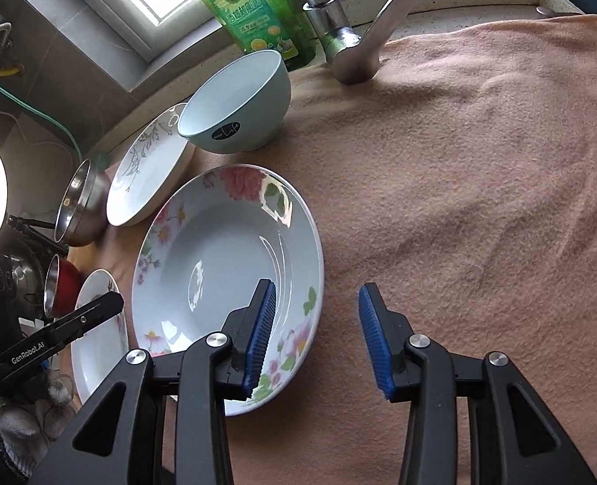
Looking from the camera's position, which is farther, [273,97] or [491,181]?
[273,97]

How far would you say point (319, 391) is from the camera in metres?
0.152

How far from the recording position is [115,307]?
0.184m

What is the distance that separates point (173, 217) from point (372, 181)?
168 mm

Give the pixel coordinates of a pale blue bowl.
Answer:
[236, 103]

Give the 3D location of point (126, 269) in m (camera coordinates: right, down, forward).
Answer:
(-0.211, 0.037, 0.286)

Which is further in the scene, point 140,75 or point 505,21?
point 140,75

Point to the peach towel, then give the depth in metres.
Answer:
[467,205], 0.142 metres

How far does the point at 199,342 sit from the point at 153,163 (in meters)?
0.348

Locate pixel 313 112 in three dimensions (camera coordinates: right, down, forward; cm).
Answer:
(1.2, -11.4, 22.2)

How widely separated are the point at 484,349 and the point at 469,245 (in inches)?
2.43

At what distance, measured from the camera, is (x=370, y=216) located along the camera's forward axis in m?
0.171

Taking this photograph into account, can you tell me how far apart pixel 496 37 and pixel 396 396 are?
0.983ft

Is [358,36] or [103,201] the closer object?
[358,36]

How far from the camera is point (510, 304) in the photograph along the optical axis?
116 mm

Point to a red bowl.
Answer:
(61, 289)

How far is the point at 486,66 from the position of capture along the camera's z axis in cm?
15.6

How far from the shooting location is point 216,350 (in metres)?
0.074

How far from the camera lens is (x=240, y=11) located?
9.03 inches

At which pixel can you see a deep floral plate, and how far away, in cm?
[223,267], 20.8 cm

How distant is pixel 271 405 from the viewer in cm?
16.2
